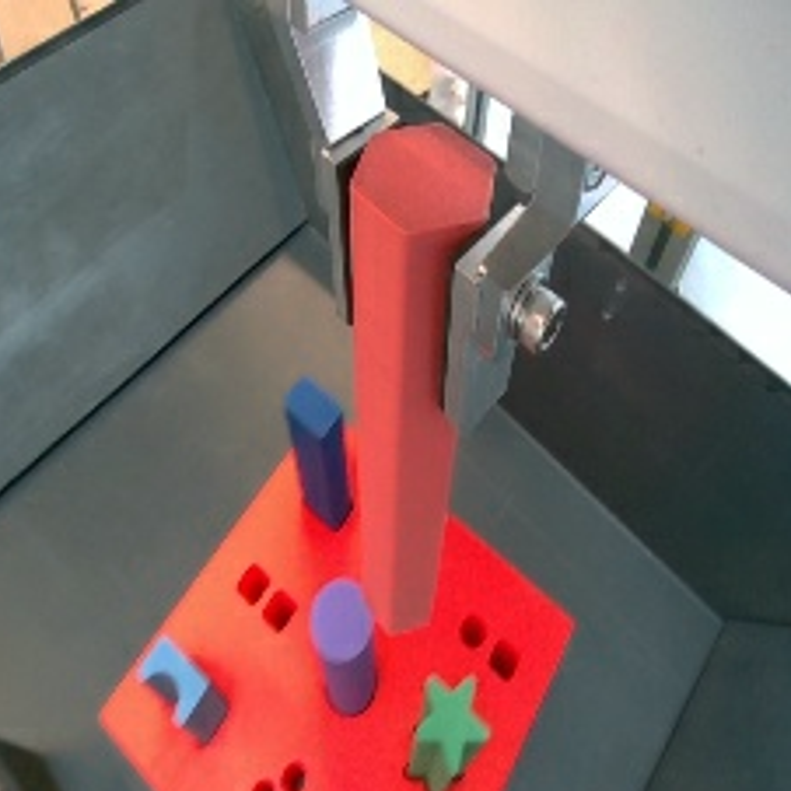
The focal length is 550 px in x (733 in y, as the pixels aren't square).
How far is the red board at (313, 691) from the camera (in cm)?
35.3
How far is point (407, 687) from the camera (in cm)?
36.2
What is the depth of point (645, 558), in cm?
45.2
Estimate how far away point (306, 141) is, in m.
0.549
